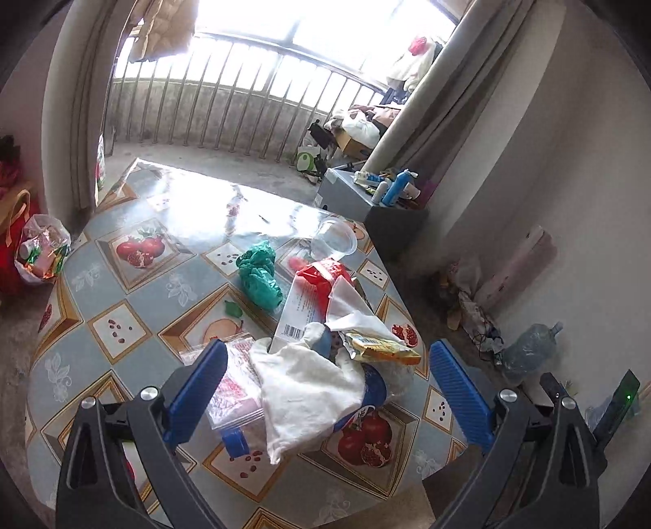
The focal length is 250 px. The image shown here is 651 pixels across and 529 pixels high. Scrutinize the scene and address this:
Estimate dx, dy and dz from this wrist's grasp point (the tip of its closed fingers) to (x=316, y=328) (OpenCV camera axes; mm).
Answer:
(-11, 29, 165)

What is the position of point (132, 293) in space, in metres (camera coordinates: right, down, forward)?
(-0.255, 0.023, 0.257)

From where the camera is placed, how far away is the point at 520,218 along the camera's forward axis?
1329mm

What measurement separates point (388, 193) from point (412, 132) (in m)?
0.527

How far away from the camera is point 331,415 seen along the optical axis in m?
0.189

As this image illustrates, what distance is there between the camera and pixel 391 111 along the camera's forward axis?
1.408 m

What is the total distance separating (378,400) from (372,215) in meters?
0.914

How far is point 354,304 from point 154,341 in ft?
0.861

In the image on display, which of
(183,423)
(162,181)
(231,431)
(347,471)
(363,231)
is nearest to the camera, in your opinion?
(183,423)

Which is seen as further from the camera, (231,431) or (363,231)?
(363,231)

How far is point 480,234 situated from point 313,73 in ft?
6.016

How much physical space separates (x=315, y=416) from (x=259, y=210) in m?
0.438

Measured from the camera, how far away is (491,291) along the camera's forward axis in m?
1.385

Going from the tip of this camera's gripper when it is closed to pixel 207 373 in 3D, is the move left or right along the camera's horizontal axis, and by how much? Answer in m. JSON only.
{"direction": "left", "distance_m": 0.046}

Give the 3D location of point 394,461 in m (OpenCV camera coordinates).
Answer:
(0.087, 0.234, 0.241)

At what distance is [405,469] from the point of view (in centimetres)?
23.6

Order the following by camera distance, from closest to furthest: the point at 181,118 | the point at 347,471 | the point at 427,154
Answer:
the point at 347,471 → the point at 427,154 → the point at 181,118

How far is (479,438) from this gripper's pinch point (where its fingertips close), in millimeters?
91

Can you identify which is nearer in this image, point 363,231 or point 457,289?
point 363,231

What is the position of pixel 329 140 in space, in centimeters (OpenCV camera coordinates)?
(2.8, -97.1, 161.1)

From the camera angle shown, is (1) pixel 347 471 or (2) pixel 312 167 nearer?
(1) pixel 347 471

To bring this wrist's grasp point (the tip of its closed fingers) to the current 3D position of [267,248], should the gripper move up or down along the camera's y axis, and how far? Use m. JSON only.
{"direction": "up", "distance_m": 0.074}

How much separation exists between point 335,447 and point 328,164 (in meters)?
1.801

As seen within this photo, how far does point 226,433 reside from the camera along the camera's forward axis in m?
0.169

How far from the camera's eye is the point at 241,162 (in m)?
1.795

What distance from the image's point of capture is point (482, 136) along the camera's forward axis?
1.072m

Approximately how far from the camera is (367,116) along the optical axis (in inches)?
54.99
